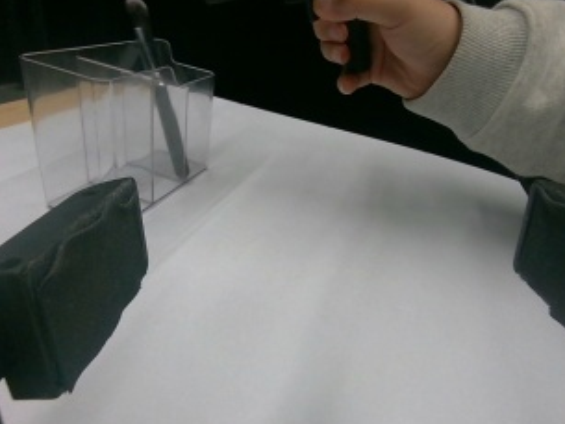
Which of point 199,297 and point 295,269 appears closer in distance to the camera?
point 199,297

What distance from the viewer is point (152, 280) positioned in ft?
0.794

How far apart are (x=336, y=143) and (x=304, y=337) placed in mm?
324

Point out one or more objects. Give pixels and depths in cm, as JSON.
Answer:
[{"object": "organiser", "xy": [117, 119], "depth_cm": 24.3}, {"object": "brush", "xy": [158, 95], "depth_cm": 27.0}]

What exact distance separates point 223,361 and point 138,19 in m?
0.257

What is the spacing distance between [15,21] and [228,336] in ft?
9.349

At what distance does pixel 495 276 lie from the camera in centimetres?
29.7

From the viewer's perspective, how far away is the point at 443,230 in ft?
1.140

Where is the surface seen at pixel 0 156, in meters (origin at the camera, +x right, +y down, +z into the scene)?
(-0.233, -0.046, 0.343)

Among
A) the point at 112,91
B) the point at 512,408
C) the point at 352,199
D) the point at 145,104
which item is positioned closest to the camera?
the point at 512,408

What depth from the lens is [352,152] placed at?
48.0cm

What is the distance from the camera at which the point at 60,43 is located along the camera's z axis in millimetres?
1333

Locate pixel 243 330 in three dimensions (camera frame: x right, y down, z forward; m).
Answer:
(-0.021, 0.064, 0.220)

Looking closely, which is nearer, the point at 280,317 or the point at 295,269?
the point at 280,317

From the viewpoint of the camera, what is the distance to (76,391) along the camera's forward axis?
6.99 inches

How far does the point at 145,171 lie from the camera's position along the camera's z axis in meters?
0.288

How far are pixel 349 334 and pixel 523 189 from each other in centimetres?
35.8

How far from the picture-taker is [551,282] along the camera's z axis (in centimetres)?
7.9
